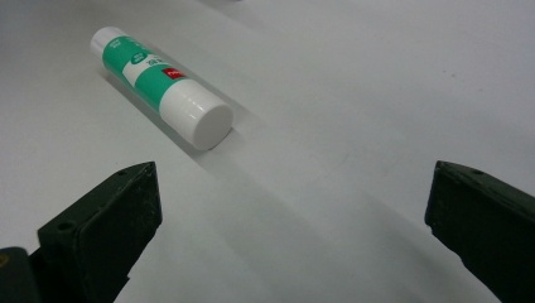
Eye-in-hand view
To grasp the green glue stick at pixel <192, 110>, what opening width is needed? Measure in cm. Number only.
2.1
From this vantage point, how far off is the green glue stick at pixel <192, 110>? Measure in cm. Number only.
12.3
